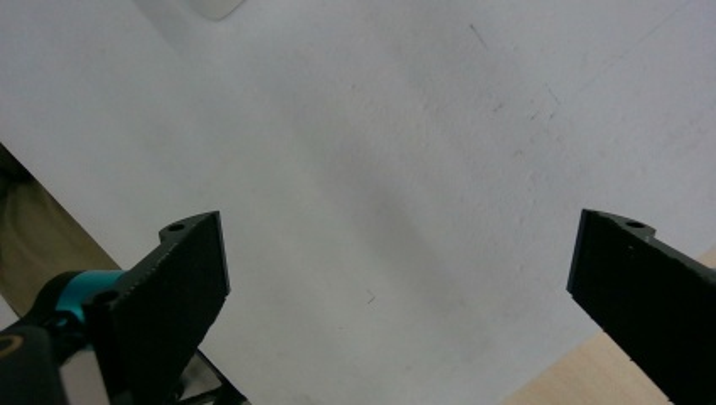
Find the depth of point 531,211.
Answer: 20.4 centimetres.
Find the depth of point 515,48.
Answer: 19.4 centimetres.
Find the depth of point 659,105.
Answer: 19.7 centimetres.
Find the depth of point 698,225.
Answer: 20.5 centimetres.
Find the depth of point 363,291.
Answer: 21.1 centimetres.
